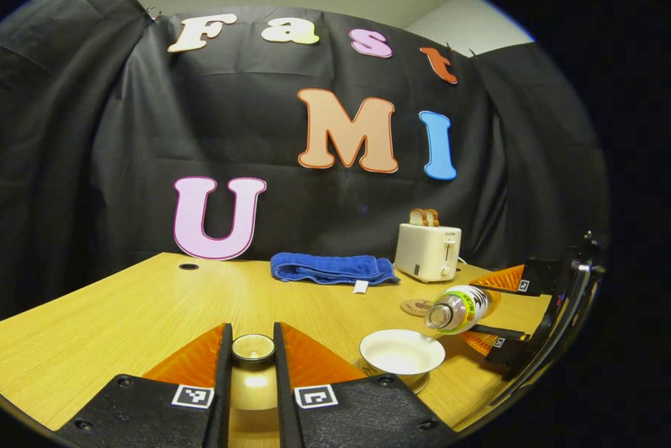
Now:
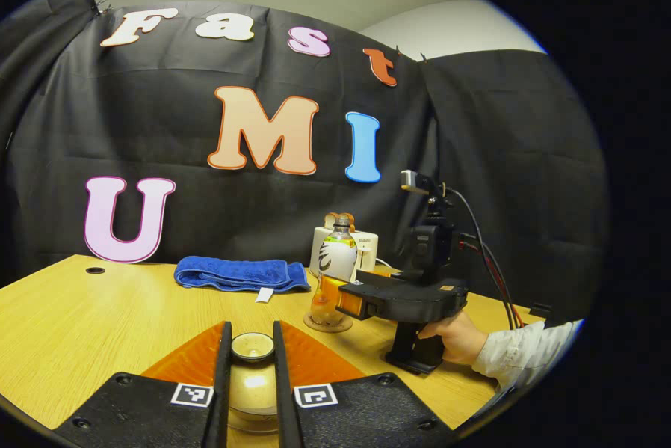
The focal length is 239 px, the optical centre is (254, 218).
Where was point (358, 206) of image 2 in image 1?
[438, 202]
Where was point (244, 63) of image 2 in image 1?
[318, 66]
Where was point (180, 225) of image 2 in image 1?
[270, 223]
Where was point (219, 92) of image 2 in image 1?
[301, 94]
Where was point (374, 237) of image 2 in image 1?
[458, 231]
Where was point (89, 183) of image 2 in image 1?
[178, 183]
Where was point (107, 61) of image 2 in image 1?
[181, 66]
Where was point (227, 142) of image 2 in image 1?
[315, 142]
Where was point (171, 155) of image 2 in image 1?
[260, 155]
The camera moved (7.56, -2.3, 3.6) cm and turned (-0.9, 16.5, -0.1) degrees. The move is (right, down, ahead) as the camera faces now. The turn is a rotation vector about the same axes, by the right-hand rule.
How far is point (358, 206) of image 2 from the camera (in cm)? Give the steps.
In image 1: (438, 202)
Lens distortion: too large to triangulate
Estimated depth ≈ 95.2 cm
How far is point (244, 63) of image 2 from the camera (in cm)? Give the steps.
In image 1: (318, 66)
Lens distortion: too large to triangulate
Estimated depth ≈ 77.5 cm
